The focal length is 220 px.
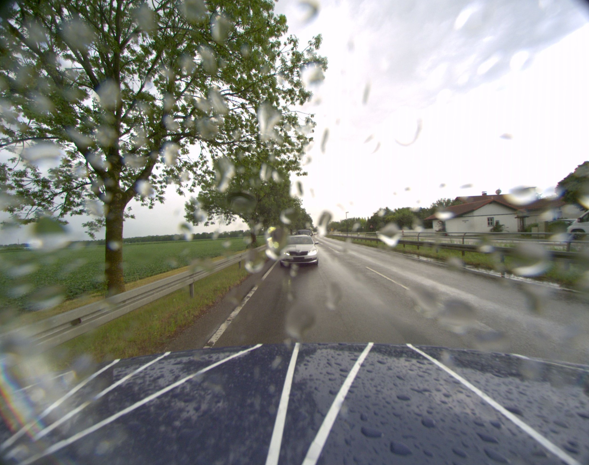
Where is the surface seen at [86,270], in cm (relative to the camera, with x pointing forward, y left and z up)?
(1970, 1856, -342)

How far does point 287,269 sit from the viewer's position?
9.77 metres

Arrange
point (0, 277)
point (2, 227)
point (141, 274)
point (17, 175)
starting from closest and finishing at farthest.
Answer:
point (2, 227) < point (17, 175) < point (141, 274) < point (0, 277)

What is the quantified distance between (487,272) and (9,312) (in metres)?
19.1

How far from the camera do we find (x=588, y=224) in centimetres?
1438

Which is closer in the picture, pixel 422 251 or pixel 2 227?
pixel 2 227

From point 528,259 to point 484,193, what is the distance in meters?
47.2

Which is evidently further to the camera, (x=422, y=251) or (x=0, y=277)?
(x=0, y=277)

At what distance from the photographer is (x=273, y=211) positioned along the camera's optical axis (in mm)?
27414

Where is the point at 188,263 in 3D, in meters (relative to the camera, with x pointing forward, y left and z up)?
(22.32, 10.83, -3.17)

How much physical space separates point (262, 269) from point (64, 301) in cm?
942

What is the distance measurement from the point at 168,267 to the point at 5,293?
28.2 feet

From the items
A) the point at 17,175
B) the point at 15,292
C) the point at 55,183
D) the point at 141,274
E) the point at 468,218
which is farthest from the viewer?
the point at 468,218

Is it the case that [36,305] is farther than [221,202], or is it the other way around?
[221,202]

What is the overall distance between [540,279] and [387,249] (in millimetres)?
10866

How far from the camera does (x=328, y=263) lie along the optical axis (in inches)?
443

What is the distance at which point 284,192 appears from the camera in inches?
1011

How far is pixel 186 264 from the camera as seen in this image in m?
21.9

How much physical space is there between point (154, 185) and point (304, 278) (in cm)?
1010

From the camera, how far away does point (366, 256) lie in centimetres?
1346

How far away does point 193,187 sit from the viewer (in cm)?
1181

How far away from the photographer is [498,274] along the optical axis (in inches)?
285

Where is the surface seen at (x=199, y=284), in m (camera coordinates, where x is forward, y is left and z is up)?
(5.28, 2.30, -1.27)
